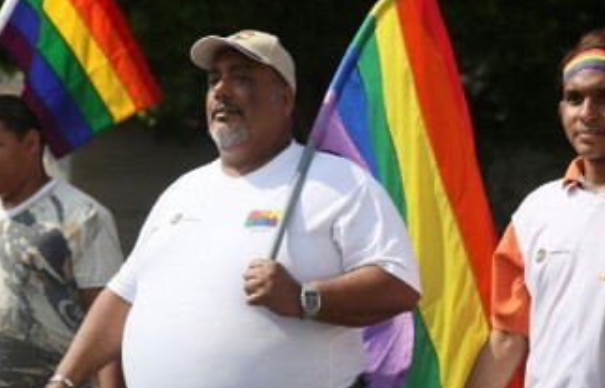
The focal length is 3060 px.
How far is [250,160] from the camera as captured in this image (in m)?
7.91

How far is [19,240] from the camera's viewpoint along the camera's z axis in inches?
389

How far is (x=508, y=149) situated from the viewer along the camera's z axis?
33.2 metres

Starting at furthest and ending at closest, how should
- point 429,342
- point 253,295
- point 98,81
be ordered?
1. point 98,81
2. point 429,342
3. point 253,295

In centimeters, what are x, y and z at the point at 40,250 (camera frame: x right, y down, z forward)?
(-84, 18, 981)

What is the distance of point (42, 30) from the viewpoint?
38.7 feet

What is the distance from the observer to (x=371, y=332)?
9.22 m

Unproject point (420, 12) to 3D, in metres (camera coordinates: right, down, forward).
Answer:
(0.36, -0.55, 9.28)

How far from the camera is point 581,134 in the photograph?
7433mm

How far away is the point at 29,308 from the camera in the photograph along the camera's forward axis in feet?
32.1

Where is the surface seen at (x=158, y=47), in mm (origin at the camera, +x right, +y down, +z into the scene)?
(-1188, -1204, 25226)

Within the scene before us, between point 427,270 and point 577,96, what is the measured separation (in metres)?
1.89

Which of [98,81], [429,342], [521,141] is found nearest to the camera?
[429,342]

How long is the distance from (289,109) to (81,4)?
12.6 ft

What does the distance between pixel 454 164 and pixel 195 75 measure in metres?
16.6

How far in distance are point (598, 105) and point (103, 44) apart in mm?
4586

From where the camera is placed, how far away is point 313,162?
25.6ft

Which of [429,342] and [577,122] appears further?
[429,342]

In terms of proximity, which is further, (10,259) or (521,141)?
(521,141)

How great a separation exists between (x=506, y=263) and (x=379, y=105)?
1491 millimetres

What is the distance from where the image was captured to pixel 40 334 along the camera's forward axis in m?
9.78

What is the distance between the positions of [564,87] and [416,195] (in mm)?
1763
